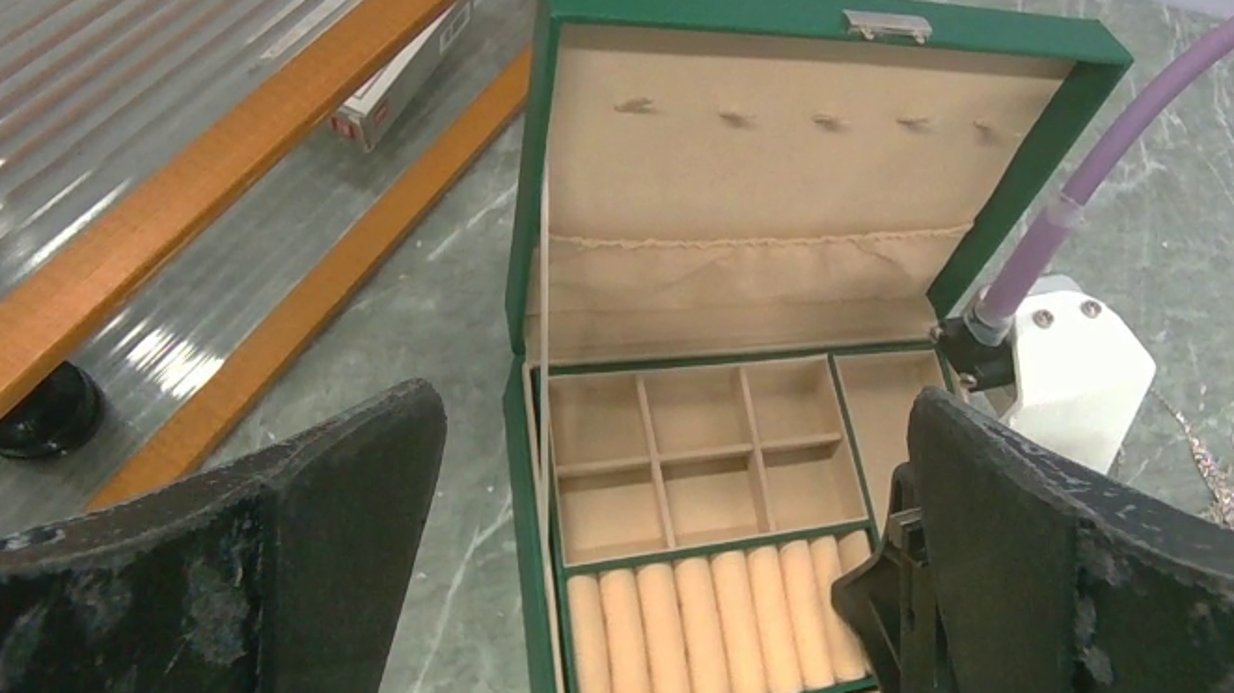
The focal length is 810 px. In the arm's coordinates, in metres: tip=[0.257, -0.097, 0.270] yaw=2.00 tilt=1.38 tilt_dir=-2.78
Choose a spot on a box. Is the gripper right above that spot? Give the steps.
Box: at (364, 118)
Spot straight below the gripper: (522, 580)
Offset right in the image ≈ -0.102 m
Offset up in the image ≈ 0.209 m
Image right, in the arm's axes = (cos(yaw), sin(yaw)) = (cos(2.00), sin(2.00)) = (-0.416, 0.909)
Image up, in the arm's axes = (-sin(yaw), cos(yaw)) = (-0.909, -0.416)
Move = offset right × image right + offset up × image up = -0.102 × (-0.416, 0.909) + 0.209 × (-0.909, -0.416) = (-0.148, -0.180) m
Goal = tip + move = (0.257, -0.097) + (-0.148, -0.180) = (0.109, -0.277) m
Distance to move = √((-0.148)² + (-0.180)²) = 0.233 m
Lined up (within 0.02 m)? 0.233 ≥ 0.02, so no
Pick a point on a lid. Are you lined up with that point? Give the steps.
Lid: at (798, 142)
Spot straight below the gripper: (522, 580)
Offset right in the image ≈ 0.078 m
Offset up in the image ≈ 0.157 m
Image right, in the arm's axes = (cos(yaw), sin(yaw)) = (cos(2.00), sin(2.00)) = (-0.416, 0.909)
Image up, in the arm's axes = (-sin(yaw), cos(yaw)) = (-0.909, -0.416)
Move = offset right × image right + offset up × image up = 0.078 × (-0.416, 0.909) + 0.157 × (-0.909, -0.416) = (-0.175, 0.006) m
Goal = tip + move = (0.257, -0.097) + (-0.175, 0.006) = (0.082, -0.091) m
Distance to move = √((-0.175)² + 0.006²) = 0.175 m
Lined up (within 0.02 m)? 0.175 ≥ 0.02, so no
